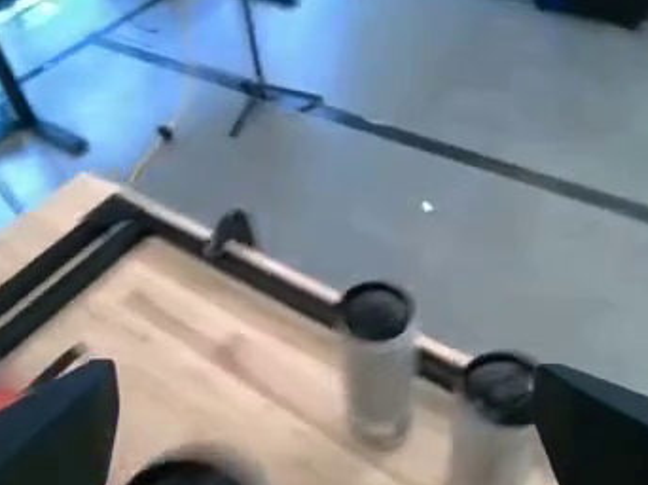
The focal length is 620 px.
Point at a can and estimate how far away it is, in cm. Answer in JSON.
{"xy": [378, 326], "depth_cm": 42.2}
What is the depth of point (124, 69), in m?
2.895
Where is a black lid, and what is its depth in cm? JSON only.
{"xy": [495, 377], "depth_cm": 38.0}
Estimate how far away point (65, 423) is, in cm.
8.2
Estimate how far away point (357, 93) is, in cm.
245.3
